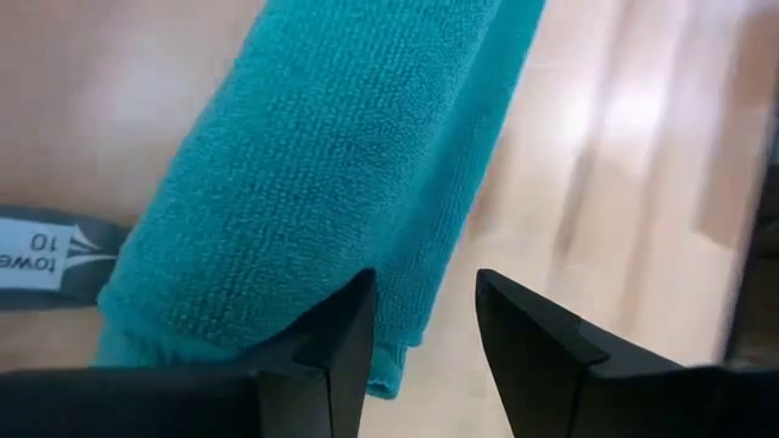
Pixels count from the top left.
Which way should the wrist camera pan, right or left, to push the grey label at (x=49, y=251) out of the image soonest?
right
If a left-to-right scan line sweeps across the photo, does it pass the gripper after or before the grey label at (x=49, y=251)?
after
